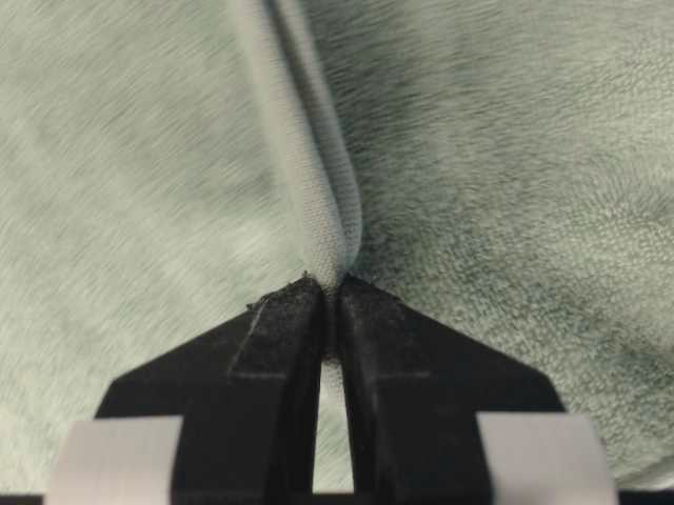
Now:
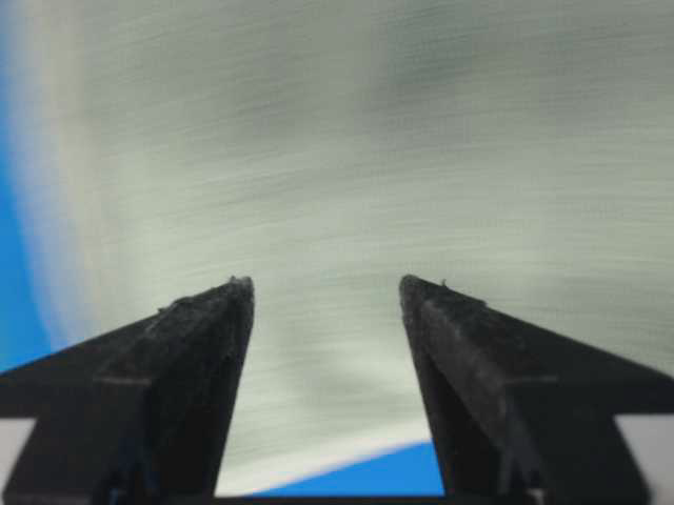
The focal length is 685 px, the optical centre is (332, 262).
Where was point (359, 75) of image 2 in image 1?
out of view
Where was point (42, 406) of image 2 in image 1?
on the gripper
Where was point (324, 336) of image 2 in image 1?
out of view
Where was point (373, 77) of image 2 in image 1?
out of view
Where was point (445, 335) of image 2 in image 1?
on the gripper
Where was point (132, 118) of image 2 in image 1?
out of view
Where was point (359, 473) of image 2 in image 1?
out of view
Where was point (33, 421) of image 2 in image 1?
on the gripper
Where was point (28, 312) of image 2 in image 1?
out of view
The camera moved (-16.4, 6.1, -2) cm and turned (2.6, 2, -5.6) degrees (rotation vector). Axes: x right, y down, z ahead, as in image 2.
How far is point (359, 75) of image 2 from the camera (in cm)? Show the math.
Match in image 1: out of view, so can't triangulate
Depth by eye ≈ 22.4 cm
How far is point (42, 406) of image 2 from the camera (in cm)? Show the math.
Match in image 1: it moves with the camera, so can't triangulate
Depth by eye ≈ 8.1 cm
